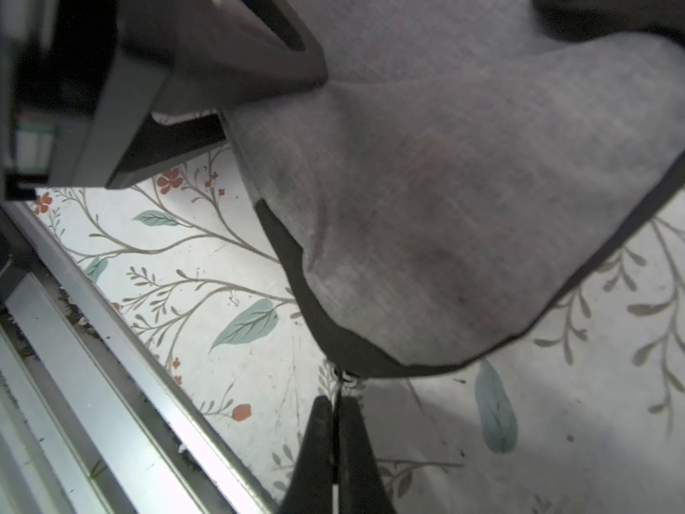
What depth does the camera see the metal rail at (105, 355) at?
=> About 14.0 centimeters.
which of the surface at (108, 338) and the surface at (75, 215) does the camera see from farther away
=> The surface at (75, 215).
Does the surface at (4, 249) lie farther from the camera than the surface at (214, 141)? Yes or no?
=> Yes.
How far from the camera would you say the surface at (208, 157) is?
=> About 15.8 centimeters.
In this picture, how far from the camera is the surface at (243, 427)?
=> About 11.7 centimeters.
distance from camera to the surface at (207, 246)?
=> About 14.3 centimeters.
Tell me the distance between the metal rail at (105, 355) and the surface at (243, 427).
=> About 8.3 centimeters.
I need the actual distance from the surface at (208, 157) to the surface at (207, 246), not the on-screen one.
=> About 4.9 centimeters.
